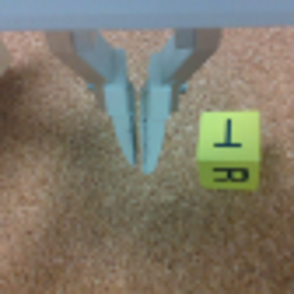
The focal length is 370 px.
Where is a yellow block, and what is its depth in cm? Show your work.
Pixel: (229, 152)
Edge pixels: (229, 113), (229, 187)
Span in the image = 187 - 113 = 74 px
True span ≈ 4.3 cm
Depth = focal length * true span / span in the image = 370 * 4.3 / 74 = 21.5 cm
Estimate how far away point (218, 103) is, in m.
0.266
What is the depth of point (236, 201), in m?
0.223
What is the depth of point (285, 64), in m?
0.274
